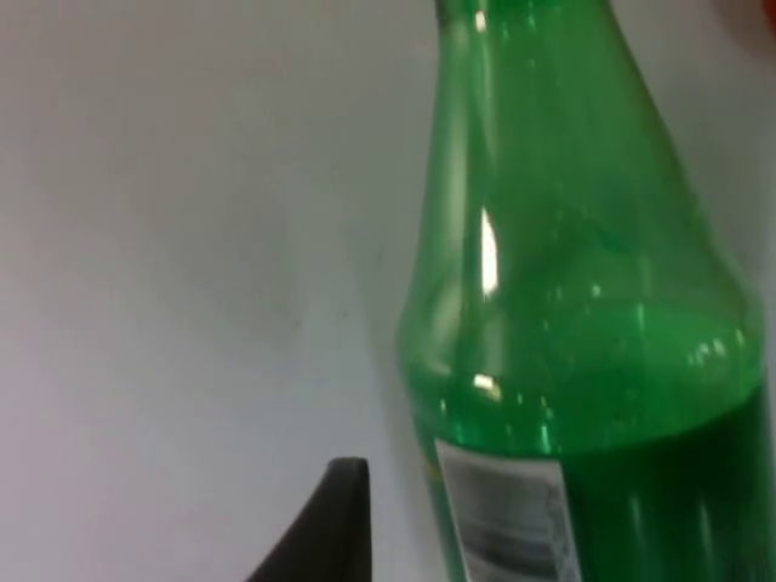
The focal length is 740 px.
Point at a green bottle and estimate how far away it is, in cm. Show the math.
Position in the image: (583, 334)
Edges: (408, 302), (740, 283)
Size in the image = √((740 - 408)² + (302 - 283)²) = 333 px
Physical size ≈ 7.5 cm
Distance = focal length × physical size / size in the image = 740 × 7.5 / 333 = 16.7 cm
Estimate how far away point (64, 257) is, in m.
0.16
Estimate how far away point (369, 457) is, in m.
0.17
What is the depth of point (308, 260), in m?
0.16
